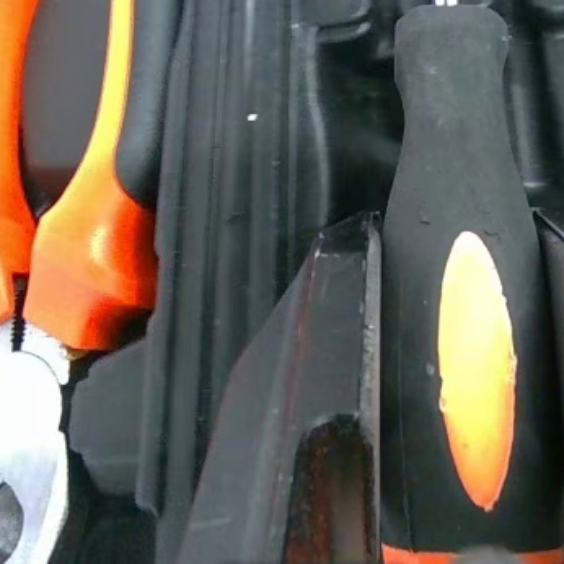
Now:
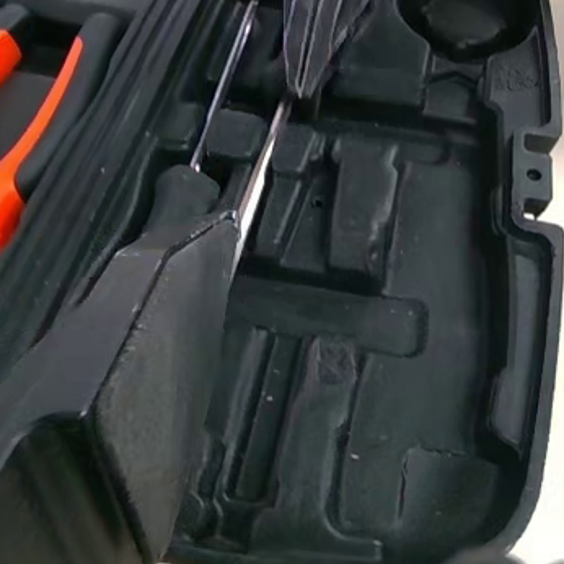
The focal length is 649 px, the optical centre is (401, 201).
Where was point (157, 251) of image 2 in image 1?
on the gripper
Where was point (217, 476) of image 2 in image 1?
out of view
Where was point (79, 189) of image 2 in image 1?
[229, 165]
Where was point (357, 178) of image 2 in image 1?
out of view
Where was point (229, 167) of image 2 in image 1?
hidden
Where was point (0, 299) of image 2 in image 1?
[187, 405]
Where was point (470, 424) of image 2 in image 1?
out of view
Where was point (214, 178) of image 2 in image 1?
hidden
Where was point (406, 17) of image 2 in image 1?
out of view
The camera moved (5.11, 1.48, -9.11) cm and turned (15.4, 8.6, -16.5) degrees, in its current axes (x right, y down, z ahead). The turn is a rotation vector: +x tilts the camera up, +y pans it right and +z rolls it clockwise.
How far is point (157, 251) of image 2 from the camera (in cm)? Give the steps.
In image 1: it moves with the camera, so can't triangulate
Depth ~ 7.6 cm
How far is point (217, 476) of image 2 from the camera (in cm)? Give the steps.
In image 1: out of view, so can't triangulate
Depth ~ 15.6 cm
